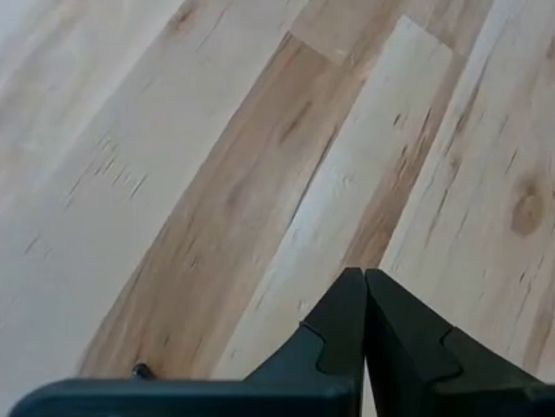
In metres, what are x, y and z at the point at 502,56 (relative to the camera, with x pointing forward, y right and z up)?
(0.235, 0.126, 0.086)

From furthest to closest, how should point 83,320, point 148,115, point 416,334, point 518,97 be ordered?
point 518,97 > point 148,115 > point 83,320 > point 416,334

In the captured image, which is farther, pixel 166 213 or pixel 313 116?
pixel 313 116

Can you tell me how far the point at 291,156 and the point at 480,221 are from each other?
10.0 cm

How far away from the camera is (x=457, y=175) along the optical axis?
0.212 metres

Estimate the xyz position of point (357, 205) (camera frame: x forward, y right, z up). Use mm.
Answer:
(197, 36, 2)

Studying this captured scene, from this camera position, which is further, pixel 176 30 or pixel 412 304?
pixel 176 30

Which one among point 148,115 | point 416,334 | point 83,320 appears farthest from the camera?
point 148,115

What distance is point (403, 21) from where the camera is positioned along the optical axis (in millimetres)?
224

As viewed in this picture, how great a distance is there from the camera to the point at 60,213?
17.0 cm

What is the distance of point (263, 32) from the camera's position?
0.204 meters

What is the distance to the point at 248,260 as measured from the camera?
0.596 feet

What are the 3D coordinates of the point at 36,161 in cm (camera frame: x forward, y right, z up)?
(17.2, -8.8, 1.7)

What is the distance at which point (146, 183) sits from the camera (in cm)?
17.9

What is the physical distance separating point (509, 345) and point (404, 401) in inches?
6.42

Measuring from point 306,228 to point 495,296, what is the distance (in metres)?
0.101

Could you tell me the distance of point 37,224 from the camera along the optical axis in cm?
16.8

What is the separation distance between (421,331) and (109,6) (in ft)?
0.602

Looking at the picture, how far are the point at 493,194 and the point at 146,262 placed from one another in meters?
0.167

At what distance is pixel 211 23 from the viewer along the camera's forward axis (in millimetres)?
199

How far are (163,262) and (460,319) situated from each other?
13.4 centimetres

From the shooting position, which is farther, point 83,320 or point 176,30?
point 176,30

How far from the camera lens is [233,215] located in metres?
0.184
